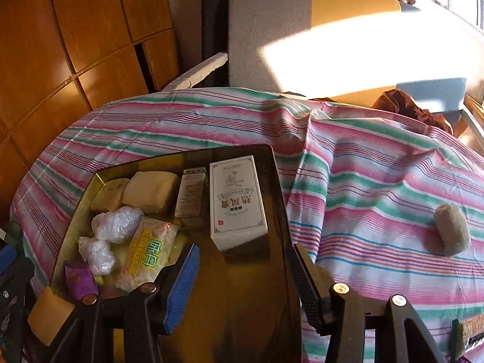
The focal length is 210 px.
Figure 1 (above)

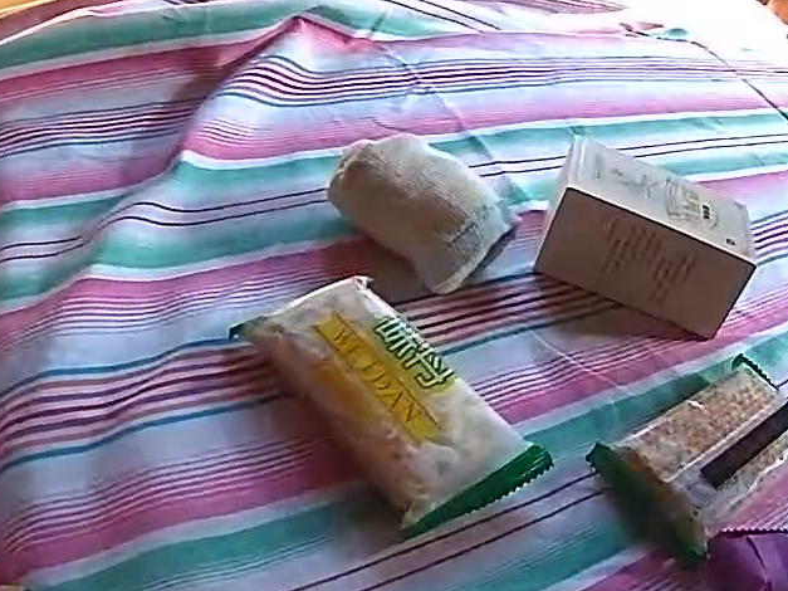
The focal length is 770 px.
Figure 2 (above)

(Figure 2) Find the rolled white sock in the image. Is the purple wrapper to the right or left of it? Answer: right
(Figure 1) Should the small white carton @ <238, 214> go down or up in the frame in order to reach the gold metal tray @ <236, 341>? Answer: down
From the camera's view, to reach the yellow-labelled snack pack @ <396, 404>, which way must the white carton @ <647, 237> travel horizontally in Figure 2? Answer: left
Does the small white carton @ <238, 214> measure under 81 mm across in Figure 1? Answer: yes
